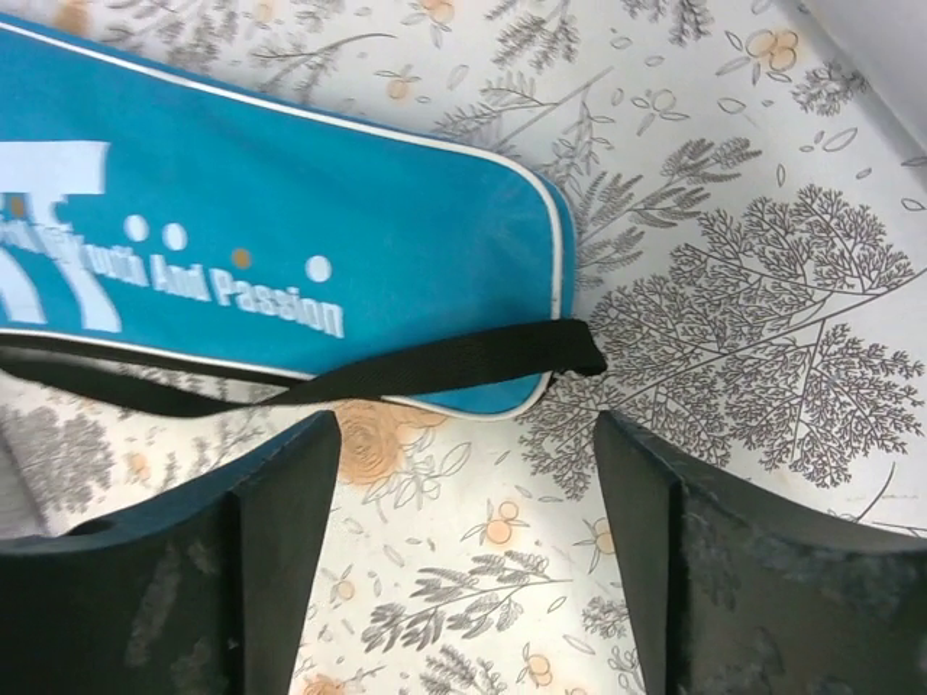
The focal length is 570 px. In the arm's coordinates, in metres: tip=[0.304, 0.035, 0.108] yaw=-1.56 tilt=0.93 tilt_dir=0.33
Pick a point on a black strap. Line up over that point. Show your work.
Black strap: pixel (510, 354)
Going straight down, the gripper lands at: (554, 399)
Offset right in the picture ≈ -0.004 m
Offset up in the picture ≈ 0.019 m
Picture right, in the arm's axes = (cos(yaw), sin(yaw)) = (cos(-1.56), sin(-1.56)) = (0.011, -1.000)
Picture up, in the arm's axes = (-sin(yaw), cos(yaw)) = (1.000, 0.011)
Move = offset right × picture right + offset up × picture up = -0.004 × (0.011, -1.000) + 0.019 × (1.000, 0.011) = (0.019, 0.004) m
New position = tip + move = (0.304, 0.035) + (0.019, 0.004) = (0.323, 0.039) m
Distance to move = √(0.019² + 0.004²) = 0.019 m
Lined up before the move (within 0.02 m)? 0.019 < 0.02, so yes
